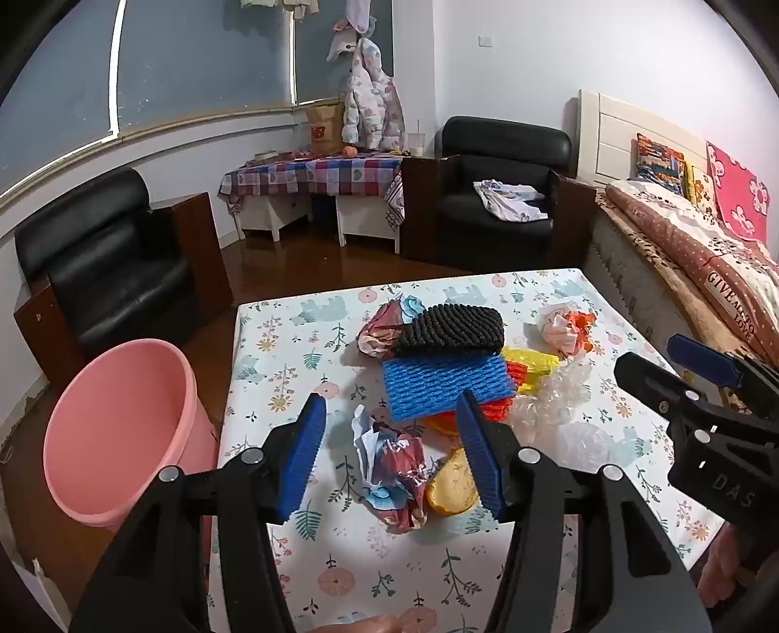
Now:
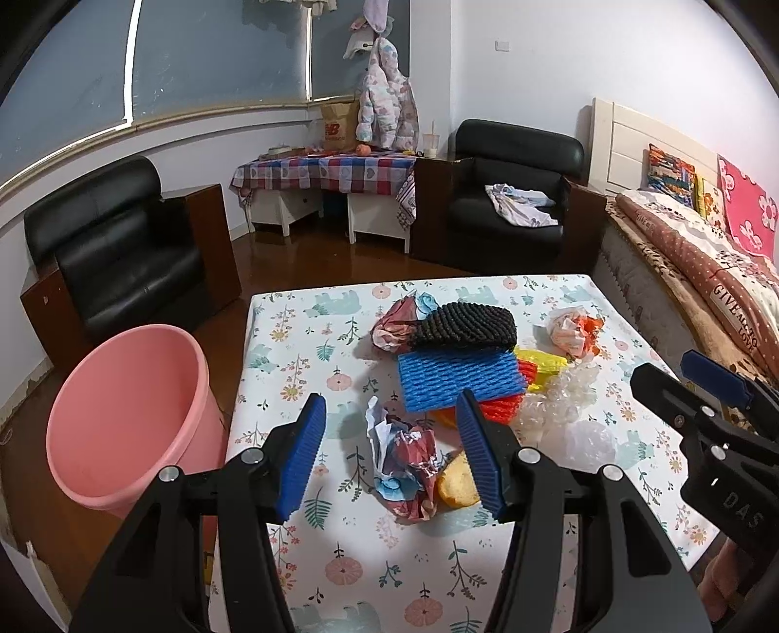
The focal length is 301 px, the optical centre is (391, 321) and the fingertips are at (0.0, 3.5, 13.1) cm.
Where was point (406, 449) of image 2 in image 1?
[393, 458]
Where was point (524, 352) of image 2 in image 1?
[514, 352]
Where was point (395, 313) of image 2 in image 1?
[380, 318]
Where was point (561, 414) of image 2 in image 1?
[553, 415]
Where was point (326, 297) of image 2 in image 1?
[312, 304]
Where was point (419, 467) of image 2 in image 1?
[407, 475]
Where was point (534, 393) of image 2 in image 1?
[525, 394]
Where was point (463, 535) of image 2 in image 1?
[456, 542]
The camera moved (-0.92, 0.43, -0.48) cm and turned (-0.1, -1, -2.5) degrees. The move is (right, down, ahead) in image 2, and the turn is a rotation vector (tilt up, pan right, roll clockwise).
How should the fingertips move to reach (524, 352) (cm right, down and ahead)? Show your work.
In image 1: (514, 352)
Lens distortion: small
With the camera's turn undone = (514, 352) rotated by (0.1, 1, 2.5) degrees = (519, 357)
Disparity in x = 519 - 524 = -5 px, too small to triangulate
Depth by eye ≈ 26.0 cm
Right of the camera ≈ 12.5 cm
Down from the camera ≈ 2.9 cm
From the fingertips = (right, down, depth) - fingertips = (12.5, 2.9, 26.0) - (0.0, 3.5, 13.1) = (12.5, -0.6, 12.9) cm
Between the fingers? no
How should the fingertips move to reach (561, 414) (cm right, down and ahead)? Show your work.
In image 1: (553, 415)
Lens distortion: too large to triangulate
Depth by eye ≈ 20.2 cm
Right of the camera ≈ 13.5 cm
Down from the camera ≈ 7.4 cm
From the fingertips = (right, down, depth) - fingertips = (13.5, 7.4, 20.2) - (0.0, 3.5, 13.1) = (13.5, 3.9, 7.1) cm
Between the fingers? no
